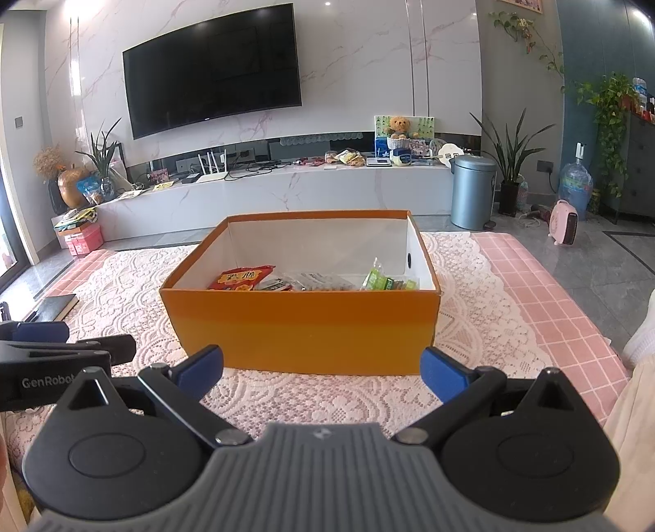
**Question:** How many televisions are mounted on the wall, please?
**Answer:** Just one television.

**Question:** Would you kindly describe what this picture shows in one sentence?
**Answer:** An open orange box with a white interior holds a few packets on a lace-covered table, with a black gripper in front and a living room with a wall-mounted television behind.

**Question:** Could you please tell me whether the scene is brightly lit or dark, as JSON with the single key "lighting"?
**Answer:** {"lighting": "brightly lit"}

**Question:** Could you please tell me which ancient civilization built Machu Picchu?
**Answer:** Machu Picchu was built by the Inca civilization.

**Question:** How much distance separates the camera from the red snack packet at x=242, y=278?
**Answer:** ~0.40 meters

